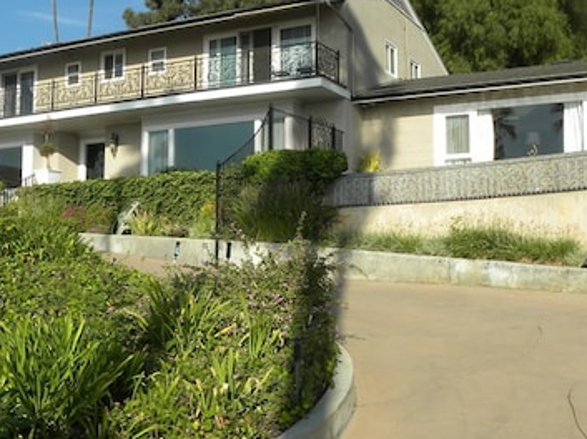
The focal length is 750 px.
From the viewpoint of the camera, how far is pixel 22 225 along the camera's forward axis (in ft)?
28.8

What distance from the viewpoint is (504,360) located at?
25.1 ft

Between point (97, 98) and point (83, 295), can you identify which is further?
point (97, 98)

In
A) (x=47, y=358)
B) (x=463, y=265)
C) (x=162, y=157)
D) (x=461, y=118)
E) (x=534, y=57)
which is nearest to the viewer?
(x=47, y=358)

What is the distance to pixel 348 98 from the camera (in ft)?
72.6

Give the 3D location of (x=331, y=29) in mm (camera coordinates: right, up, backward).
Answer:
(1146, 5758, -22778)

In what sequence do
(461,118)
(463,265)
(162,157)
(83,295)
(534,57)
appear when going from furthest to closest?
(534,57), (162,157), (461,118), (463,265), (83,295)

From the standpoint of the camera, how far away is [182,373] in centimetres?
487

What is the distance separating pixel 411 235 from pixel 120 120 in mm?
14138

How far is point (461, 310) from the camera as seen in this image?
10.3m

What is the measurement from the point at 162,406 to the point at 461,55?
29045 mm

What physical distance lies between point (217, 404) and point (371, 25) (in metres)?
21.3

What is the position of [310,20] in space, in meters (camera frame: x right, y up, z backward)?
(0.50, 6.08, -23.01)

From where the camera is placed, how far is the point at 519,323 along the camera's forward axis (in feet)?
30.7

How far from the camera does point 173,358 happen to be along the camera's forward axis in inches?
205

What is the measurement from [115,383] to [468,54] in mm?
28628

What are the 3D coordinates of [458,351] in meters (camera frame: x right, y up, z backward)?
(1.74, -1.40, -8.02)

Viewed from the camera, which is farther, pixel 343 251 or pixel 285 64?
pixel 285 64

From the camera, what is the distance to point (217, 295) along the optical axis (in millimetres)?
6459

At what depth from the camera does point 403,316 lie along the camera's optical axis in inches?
388

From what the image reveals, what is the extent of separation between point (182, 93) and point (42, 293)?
1754 cm

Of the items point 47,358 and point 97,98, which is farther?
point 97,98

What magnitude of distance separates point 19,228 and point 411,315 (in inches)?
200
